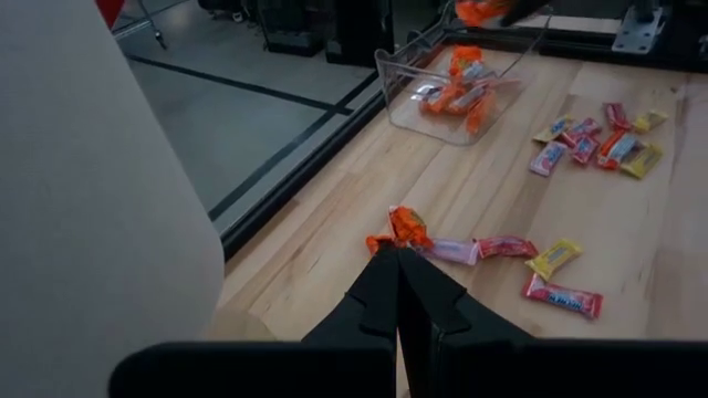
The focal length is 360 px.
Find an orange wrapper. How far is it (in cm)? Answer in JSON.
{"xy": [409, 228], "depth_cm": 38.0}
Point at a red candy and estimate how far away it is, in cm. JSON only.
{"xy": [581, 302], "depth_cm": 31.3}
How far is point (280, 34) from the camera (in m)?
2.85
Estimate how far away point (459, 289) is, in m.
0.08
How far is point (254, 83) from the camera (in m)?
2.62
